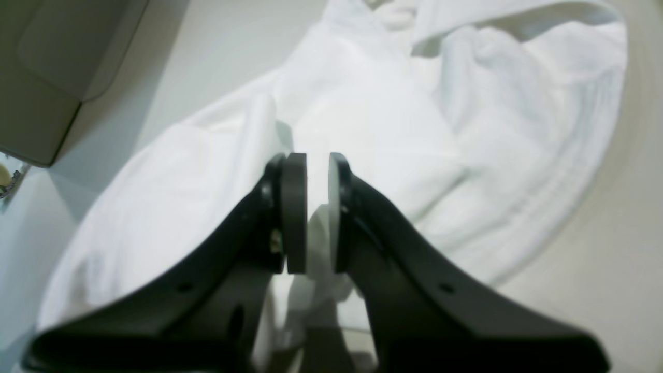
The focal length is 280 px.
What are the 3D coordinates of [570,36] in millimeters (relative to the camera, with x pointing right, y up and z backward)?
(136, 86, -159)

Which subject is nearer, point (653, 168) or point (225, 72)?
point (653, 168)

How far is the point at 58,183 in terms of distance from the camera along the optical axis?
348 mm

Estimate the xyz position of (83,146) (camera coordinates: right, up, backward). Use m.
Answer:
(-0.313, 0.051, -0.355)

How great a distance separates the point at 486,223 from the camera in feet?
0.453

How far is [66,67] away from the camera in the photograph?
374mm

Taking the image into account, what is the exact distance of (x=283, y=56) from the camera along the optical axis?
27.7 centimetres

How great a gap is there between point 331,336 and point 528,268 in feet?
0.352

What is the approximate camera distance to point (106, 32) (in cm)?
41.8

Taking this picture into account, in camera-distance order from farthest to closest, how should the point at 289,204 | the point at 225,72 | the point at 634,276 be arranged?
the point at 225,72 → the point at 634,276 → the point at 289,204

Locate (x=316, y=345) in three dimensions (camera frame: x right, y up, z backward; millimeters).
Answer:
(-8, -89, -159)

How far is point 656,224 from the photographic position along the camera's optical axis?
133 millimetres

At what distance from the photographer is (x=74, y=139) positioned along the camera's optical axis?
0.372m

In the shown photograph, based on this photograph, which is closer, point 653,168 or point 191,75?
point 653,168

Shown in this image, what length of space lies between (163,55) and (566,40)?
41.1 cm

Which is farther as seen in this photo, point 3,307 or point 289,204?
point 3,307

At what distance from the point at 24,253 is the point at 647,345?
0.535 m

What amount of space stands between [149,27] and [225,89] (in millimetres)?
230

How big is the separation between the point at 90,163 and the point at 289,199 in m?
0.364

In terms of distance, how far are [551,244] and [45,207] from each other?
1.630 ft

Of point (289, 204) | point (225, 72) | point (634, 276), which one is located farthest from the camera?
point (225, 72)

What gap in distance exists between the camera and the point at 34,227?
0.334 m

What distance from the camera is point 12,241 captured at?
0.343 meters
